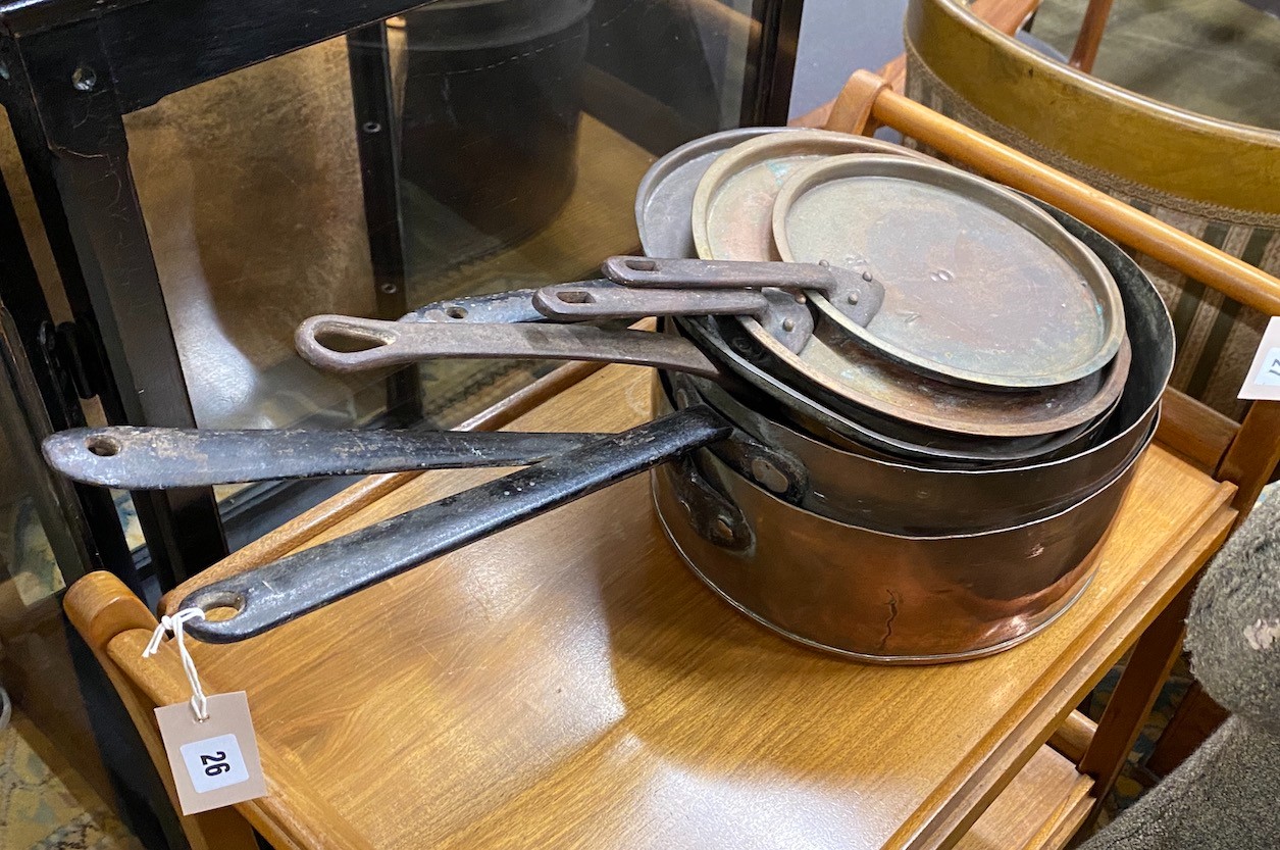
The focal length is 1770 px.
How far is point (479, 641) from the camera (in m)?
0.929
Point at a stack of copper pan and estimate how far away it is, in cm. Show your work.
Location: (814, 397)
Edges: (100, 482), (1168, 366)
Size in the image = sqrt((1168 - 100)^2 + (482 - 366)^2) = 1074 px
Real size ≈ 51.6 cm
Distance from the camera = focal length * real size / size in the image = 1770 * 51.6 / 1074 = 85.0 cm
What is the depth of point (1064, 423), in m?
0.829
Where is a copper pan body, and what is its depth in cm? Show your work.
Location: (881, 566)
Edges: (673, 543), (1084, 585)
Size in the image = sqrt((1084 - 673)^2 + (585 - 543)^2) = 413 px
Real size ≈ 20.4 cm
Distance from the camera = focal length * real size / size in the image = 1770 * 20.4 / 413 = 87.4 cm
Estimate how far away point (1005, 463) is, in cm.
82.0
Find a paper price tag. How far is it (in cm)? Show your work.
Location: (212, 753)
Edges: (186, 703), (226, 804)
Size in the image = sqrt((226 - 186)^2 + (804 - 703)^2) = 109 px
Real size ≈ 4.8 cm
Distance from the camera = focal length * real size / size in the image = 1770 * 4.8 / 109 = 77.9 cm
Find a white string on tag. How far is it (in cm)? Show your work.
Location: (182, 653)
Edges: (168, 614), (204, 720)
Size in the image = sqrt((204 - 168)^2 + (720 - 614)^2) = 112 px
Real size ≈ 4.7 cm
Distance from the camera = focal length * real size / size in the image = 1770 * 4.7 / 112 = 74.3 cm
